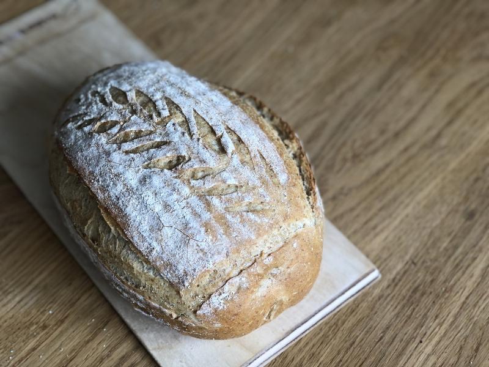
Q: Guess how far the spot at pixel [250, 84] is from the lens. Give it in inches. Format: JSON
A: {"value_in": 31.6}
Q: I'd like the distance from the camera to the crusty bread loaf at pixel [187, 198]. Give it in inches. Format: JSON
A: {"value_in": 23.5}
Q: Depth-wise, the spot at pixel [289, 247] or the spot at pixel [441, 233]: which comes first? Format: JSON
A: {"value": "spot at pixel [289, 247]"}
Q: What is the depth value of the spot at pixel [251, 189]? Give it in inches. Format: JSON
A: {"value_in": 23.8}
